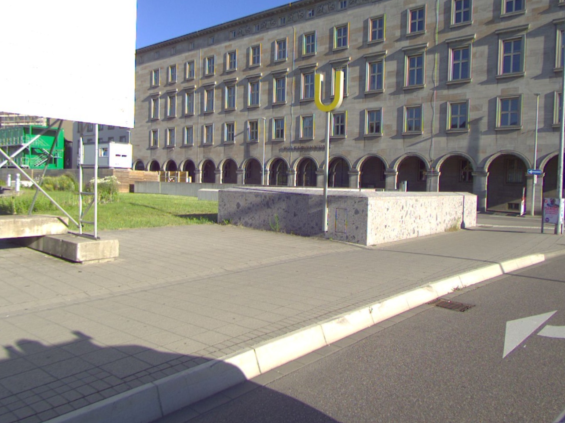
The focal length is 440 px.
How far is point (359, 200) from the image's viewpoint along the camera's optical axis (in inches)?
457

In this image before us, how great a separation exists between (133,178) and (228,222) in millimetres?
35659

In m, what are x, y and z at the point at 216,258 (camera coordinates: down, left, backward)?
(0.84, 1.23, -8.04)

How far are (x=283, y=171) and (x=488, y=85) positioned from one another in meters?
20.7

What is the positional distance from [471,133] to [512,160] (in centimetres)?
595

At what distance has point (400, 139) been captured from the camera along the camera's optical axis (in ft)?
130

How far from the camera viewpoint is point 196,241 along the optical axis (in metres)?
9.86

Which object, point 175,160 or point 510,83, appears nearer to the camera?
point 510,83

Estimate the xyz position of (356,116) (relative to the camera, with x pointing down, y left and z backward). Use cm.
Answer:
(-870, -689, -4198)

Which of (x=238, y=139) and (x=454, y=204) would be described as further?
(x=238, y=139)

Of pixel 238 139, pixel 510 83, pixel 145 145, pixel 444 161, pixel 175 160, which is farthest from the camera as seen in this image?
pixel 145 145

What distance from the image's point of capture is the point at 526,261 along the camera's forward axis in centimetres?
1014

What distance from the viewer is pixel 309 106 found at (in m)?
44.9

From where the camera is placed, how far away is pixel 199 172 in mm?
54231

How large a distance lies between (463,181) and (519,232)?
83.9 ft

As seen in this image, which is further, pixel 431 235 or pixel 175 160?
pixel 175 160

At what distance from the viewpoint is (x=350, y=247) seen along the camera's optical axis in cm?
1077

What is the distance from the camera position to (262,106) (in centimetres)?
4820

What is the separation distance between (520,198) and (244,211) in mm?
31623

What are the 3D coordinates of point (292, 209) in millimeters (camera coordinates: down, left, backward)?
(-54, -272, -12762)

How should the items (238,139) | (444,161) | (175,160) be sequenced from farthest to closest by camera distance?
(175,160) → (238,139) → (444,161)

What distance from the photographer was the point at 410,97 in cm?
3914

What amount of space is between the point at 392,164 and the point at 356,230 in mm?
34726
